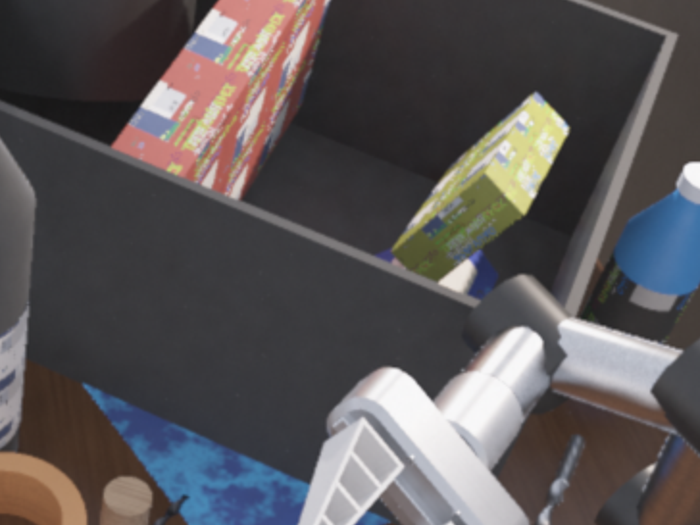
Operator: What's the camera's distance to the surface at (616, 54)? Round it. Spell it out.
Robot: One hundred eleven centimetres
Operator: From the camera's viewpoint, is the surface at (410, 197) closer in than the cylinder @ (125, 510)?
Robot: Nope
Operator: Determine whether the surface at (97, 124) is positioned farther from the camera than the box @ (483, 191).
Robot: Yep
